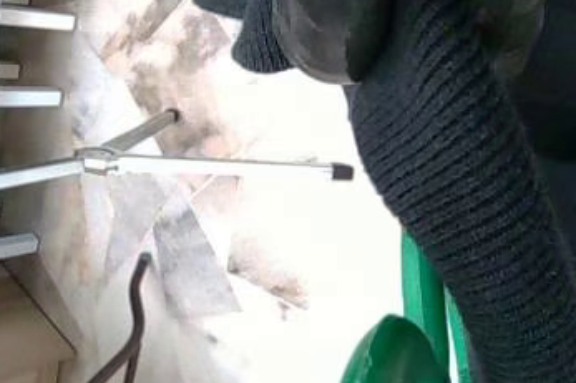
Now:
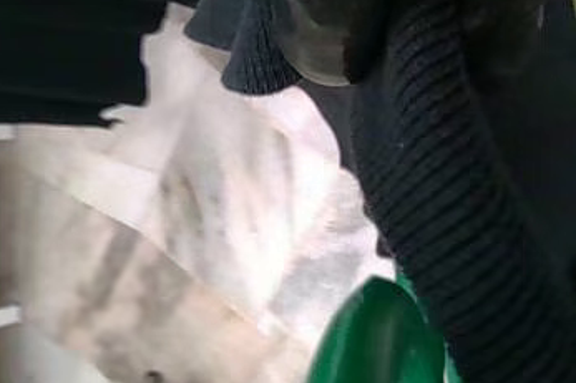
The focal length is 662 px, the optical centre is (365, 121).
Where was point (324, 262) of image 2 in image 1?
hidden
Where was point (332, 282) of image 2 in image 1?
hidden
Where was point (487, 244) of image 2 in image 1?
on the gripper
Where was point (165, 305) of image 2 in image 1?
[199, 56]
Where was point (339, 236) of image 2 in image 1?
hidden
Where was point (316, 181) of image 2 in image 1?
out of view
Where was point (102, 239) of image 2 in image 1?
out of view
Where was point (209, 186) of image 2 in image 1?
out of view
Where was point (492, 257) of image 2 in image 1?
on the gripper
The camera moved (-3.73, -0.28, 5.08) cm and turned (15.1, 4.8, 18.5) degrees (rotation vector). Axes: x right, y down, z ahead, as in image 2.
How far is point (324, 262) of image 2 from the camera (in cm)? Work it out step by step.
Same point in image 1: hidden, so can't triangulate
Estimated depth ≈ 94.5 cm
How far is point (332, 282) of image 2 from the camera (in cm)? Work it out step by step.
Same point in image 1: hidden, so can't triangulate
Estimated depth ≈ 93.6 cm
